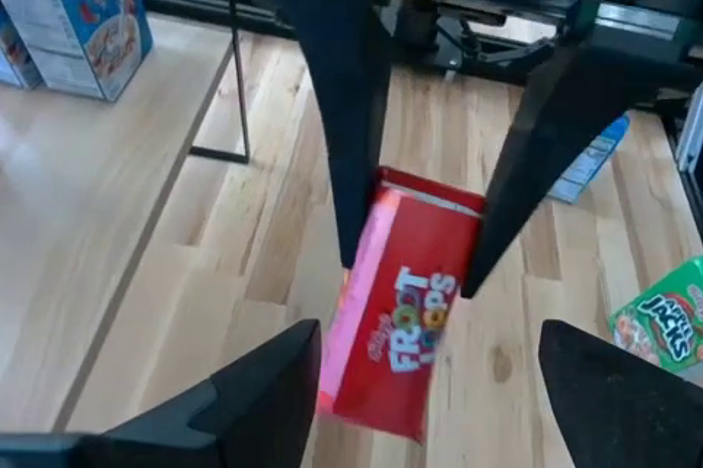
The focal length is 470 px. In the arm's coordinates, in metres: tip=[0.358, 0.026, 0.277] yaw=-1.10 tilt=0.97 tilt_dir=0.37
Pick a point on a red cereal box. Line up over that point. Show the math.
Red cereal box: pixel (422, 228)
Going straight down, the gripper lands at: (419, 378)
Offset right in the image ≈ -0.002 m
Offset up in the image ≈ 0.033 m
Image right, in the arm's axes = (cos(yaw), sin(yaw)) = (cos(-1.10), sin(-1.10)) = (0.454, -0.891)
Image up, in the arm's axes = (-sin(yaw), cos(yaw)) = (0.891, 0.454)
Move = offset right * image right + offset up * image up = -0.002 * (0.454, -0.891) + 0.033 * (0.891, 0.454) = (0.028, 0.017) m
Goal = tip + move = (0.358, 0.026) + (0.028, 0.017) = (0.386, 0.043) m
Length of the move = sqrt(0.028^2 + 0.017^2) = 0.033 m
Lined up before moving (within 0.02 m)? 0.033 >= 0.02, so no
